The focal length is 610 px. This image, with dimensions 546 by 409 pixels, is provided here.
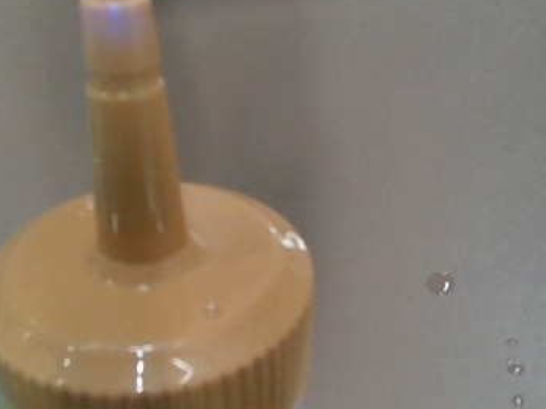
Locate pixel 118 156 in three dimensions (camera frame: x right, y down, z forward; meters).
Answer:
(-0.022, -0.007, 0.084)

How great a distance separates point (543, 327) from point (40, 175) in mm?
270

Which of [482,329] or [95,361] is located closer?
[95,361]

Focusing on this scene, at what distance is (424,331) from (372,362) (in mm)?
35

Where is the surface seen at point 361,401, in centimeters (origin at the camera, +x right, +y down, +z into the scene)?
(5.0, 11.4, 35.0)

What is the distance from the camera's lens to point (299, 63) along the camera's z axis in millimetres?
273

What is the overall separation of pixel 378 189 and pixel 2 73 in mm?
193

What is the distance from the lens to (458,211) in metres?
0.29

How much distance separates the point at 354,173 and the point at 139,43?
0.12m

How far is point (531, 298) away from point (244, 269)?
0.26 m

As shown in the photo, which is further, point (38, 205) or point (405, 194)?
point (38, 205)

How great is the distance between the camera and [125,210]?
82 mm

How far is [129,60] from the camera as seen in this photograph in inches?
8.17

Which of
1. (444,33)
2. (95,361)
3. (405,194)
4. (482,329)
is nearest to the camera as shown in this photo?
(95,361)

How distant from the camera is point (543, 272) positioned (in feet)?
0.98

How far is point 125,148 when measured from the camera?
3.33 inches

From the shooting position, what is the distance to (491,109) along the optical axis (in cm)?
27.1

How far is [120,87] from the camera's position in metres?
0.17

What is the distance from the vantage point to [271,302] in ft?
0.26

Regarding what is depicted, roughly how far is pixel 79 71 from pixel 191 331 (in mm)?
243

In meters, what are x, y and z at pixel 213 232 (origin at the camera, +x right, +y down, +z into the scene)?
(-0.009, 0.004, 0.091)

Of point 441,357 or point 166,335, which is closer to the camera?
point 166,335

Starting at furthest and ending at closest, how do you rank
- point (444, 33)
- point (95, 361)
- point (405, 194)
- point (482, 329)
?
1. point (482, 329)
2. point (405, 194)
3. point (444, 33)
4. point (95, 361)
